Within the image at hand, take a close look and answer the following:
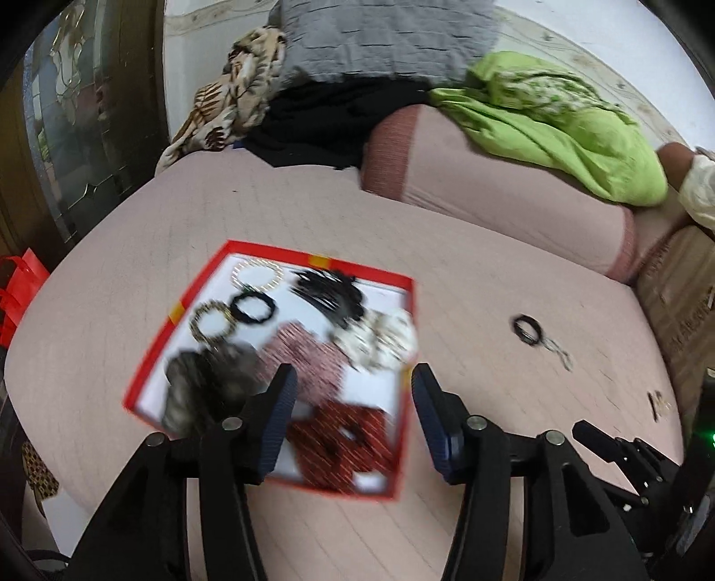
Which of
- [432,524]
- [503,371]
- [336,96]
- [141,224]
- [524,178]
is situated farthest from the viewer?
[336,96]

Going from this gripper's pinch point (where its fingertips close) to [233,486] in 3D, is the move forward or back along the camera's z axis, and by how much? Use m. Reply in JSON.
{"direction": "back", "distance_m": 0.081}

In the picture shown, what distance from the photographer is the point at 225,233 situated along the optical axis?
1.353 ft

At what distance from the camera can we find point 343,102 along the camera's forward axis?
1.749 feet

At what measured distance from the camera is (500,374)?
1.006 ft

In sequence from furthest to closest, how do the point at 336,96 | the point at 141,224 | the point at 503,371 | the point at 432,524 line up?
the point at 336,96, the point at 141,224, the point at 503,371, the point at 432,524

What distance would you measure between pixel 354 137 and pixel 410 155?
0.495 ft

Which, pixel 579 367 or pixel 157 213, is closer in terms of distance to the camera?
pixel 579 367

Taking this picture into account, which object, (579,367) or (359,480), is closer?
(359,480)

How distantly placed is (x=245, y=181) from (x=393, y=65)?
1.500 ft

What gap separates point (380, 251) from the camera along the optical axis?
1.413ft

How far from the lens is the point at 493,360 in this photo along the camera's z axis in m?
0.32

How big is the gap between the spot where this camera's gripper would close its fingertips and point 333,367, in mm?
137

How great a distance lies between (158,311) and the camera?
0.29m

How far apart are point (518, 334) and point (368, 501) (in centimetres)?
30.4

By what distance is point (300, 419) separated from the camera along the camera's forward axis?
213mm

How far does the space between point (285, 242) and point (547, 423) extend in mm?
459

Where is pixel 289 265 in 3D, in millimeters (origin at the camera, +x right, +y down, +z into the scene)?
(-90, -46, 368)

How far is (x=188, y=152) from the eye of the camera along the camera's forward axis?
0.62m

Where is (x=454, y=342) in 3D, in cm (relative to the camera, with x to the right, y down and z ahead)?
(12.6, 5.4, 33.2)

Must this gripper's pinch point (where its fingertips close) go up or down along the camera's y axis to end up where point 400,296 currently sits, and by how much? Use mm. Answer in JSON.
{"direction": "up", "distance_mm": 38}

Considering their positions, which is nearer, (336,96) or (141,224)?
(141,224)

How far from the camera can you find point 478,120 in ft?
1.46

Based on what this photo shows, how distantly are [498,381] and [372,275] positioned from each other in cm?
21.6

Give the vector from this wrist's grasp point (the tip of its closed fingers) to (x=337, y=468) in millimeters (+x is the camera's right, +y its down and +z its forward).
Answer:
(-14, 95, 53)

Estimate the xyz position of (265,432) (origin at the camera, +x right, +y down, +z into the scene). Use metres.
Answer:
(-0.027, 0.039, 0.071)

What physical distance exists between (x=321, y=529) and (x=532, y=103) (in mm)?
795
